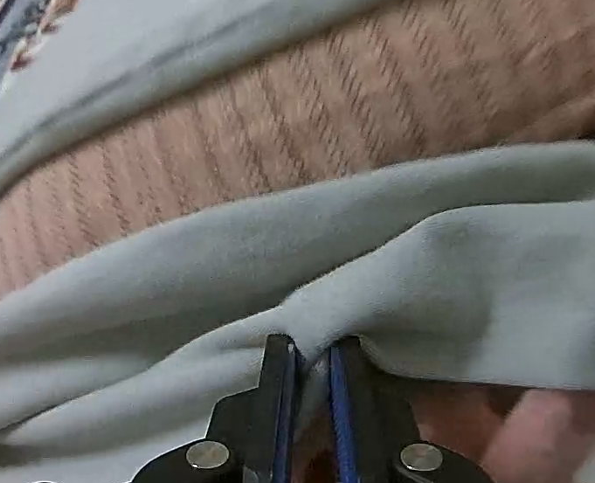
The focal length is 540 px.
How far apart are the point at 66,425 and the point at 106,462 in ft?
0.05

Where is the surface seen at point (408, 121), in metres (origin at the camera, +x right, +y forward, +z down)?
(0.030, 0.141, -0.032)

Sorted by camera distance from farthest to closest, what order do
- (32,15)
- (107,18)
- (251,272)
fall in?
1. (32,15)
2. (107,18)
3. (251,272)

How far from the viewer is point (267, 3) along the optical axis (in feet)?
0.47

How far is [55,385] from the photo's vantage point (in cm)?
14.6

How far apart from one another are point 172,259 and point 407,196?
0.204ft

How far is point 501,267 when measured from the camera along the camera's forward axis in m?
0.12

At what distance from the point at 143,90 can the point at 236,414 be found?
104 millimetres

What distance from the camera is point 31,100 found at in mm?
180

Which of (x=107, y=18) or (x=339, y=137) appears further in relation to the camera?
(x=107, y=18)

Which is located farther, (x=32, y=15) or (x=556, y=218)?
(x=32, y=15)

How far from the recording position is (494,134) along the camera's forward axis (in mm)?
143

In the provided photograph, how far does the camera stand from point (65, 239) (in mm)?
165

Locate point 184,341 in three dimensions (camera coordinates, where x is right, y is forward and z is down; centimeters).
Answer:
(-3.1, 14.7, 2.8)

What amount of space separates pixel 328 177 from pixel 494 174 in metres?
0.05

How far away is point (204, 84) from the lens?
15.2 cm

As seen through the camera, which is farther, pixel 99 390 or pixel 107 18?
pixel 107 18

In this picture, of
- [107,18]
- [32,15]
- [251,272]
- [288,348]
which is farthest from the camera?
[32,15]

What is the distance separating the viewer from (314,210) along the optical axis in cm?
13.4

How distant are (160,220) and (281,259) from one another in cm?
4.4

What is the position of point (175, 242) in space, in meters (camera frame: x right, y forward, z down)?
(-0.032, 0.138, 0.000)

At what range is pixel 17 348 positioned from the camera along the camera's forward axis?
0.15m
